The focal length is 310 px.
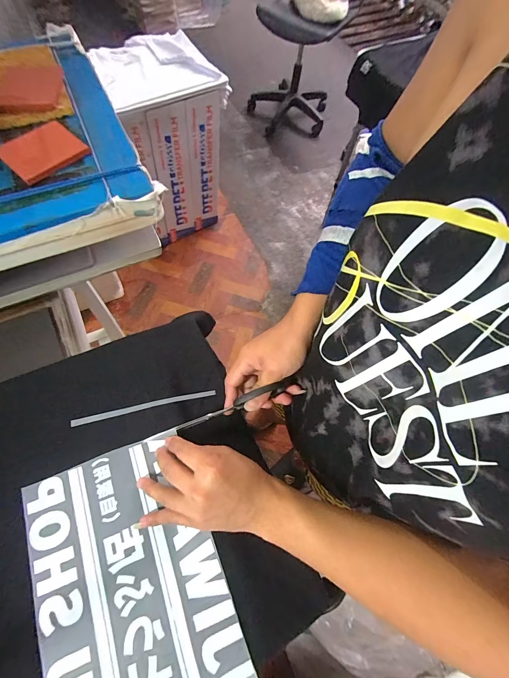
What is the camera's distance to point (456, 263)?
18.3cm

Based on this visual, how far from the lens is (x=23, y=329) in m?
0.517

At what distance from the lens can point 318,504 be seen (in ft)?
1.000

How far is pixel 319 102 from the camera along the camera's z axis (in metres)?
2.315

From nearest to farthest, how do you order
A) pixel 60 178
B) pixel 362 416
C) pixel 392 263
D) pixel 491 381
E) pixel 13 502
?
pixel 491 381
pixel 392 263
pixel 362 416
pixel 13 502
pixel 60 178

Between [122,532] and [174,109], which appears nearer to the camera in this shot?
[122,532]

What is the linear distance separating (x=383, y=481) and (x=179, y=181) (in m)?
1.492

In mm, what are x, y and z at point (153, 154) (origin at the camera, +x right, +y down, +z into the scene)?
(-409, -736, 1235)

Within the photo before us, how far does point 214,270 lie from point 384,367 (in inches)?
58.72

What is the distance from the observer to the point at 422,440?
0.224 meters

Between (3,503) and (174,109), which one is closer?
(3,503)

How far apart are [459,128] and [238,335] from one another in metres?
1.261

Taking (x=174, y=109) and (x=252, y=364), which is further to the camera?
(x=174, y=109)

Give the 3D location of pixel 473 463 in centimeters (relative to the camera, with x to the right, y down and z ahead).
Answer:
(13.1, 7.6, 19.0)

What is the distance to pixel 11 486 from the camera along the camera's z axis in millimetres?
330

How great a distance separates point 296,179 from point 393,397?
6.873 feet

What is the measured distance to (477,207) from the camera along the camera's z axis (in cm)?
16.9

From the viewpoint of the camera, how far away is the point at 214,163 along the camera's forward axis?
4.776ft

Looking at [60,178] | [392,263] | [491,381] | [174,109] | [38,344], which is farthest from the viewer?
[174,109]

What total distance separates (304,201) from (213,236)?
2.136ft

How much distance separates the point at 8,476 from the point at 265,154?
237.2 centimetres

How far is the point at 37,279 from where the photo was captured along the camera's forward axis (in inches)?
18.35

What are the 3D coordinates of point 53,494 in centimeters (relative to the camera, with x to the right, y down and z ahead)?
(-23.1, 17.9, 33.4)
